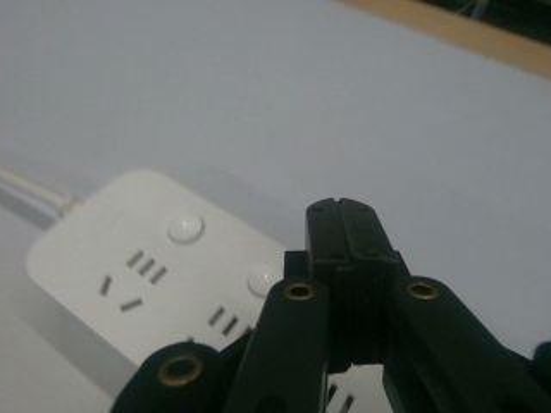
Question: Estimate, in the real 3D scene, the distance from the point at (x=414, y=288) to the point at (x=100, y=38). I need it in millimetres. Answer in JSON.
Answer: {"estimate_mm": 316}

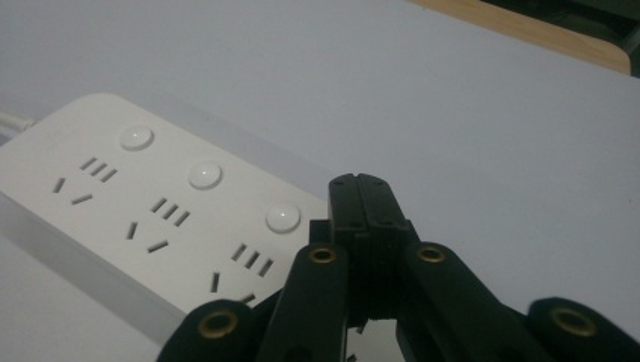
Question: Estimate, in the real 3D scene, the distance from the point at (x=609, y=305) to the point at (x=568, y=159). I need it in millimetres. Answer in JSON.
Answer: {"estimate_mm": 95}

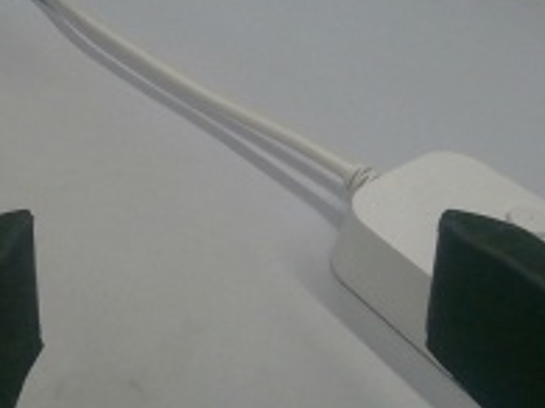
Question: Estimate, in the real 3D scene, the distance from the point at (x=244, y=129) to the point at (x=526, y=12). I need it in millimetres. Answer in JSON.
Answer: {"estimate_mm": 264}

